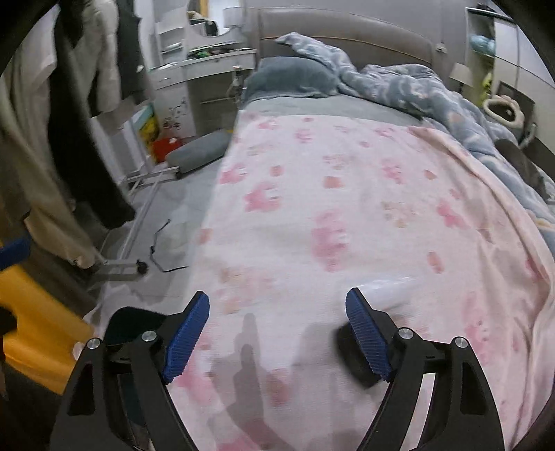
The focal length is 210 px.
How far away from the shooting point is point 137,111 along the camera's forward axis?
73.8 centimetres

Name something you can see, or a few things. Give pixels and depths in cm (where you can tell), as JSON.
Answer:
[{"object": "clear plastic bottle", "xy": [388, 292]}, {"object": "pink flowered blanket", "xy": [347, 208], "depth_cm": 24.5}, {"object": "black cap", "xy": [350, 349], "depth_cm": 13.8}]

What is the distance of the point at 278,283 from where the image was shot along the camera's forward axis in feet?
0.605

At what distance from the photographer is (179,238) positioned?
0.823 meters

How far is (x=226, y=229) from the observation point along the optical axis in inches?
9.62

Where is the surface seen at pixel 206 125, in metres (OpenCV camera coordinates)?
(-0.585, -0.889, 1.528)

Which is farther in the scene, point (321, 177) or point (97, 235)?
point (97, 235)

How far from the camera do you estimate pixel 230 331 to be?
0.157 m

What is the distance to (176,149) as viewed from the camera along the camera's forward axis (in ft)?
3.899

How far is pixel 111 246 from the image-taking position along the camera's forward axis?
0.792 meters

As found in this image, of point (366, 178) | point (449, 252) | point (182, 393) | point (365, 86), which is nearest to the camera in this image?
point (182, 393)

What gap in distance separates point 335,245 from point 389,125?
465 mm

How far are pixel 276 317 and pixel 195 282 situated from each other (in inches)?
3.76

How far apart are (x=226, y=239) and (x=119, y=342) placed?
14.19 inches

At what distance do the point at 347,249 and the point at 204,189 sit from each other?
3.213 feet

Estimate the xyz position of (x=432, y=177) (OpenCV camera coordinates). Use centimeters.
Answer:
(27.4, -10.0, 29.7)

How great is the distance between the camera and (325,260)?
0.198m

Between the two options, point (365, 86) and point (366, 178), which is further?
point (365, 86)
